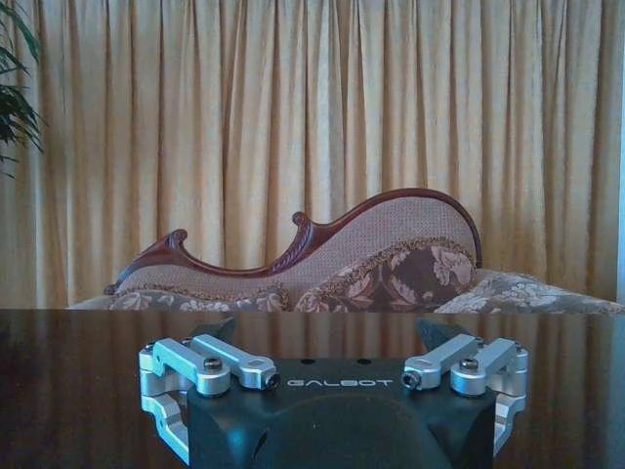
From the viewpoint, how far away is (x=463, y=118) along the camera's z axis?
2.24 m

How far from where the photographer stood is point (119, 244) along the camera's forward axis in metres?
2.32

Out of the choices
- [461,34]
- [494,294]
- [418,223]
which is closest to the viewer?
[494,294]

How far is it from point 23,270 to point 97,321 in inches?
91.56

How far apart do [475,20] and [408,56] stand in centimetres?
43.6

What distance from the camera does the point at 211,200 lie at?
2266 millimetres

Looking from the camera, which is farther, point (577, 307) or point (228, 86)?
point (228, 86)

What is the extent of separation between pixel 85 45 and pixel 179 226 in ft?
3.99

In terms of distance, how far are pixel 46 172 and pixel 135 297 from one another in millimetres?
1353

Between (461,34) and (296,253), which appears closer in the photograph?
(296,253)

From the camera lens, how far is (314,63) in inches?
87.75

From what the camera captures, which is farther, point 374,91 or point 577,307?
point 374,91

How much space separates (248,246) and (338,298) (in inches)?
38.61

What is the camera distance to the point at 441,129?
225.5cm

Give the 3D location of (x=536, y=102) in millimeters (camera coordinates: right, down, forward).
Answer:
(1336, -793, 2216)

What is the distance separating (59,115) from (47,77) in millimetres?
236

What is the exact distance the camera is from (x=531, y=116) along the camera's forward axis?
2.23 m

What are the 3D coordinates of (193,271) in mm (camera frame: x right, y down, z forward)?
(-522, 154, 1743)

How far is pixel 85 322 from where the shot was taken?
1.634 ft

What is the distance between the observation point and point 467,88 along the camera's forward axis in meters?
2.23

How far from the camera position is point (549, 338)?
1.415 ft

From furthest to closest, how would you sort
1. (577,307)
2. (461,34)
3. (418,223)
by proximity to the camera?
(461,34) → (418,223) → (577,307)

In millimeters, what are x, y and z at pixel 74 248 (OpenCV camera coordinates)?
(-1401, 67, 2274)
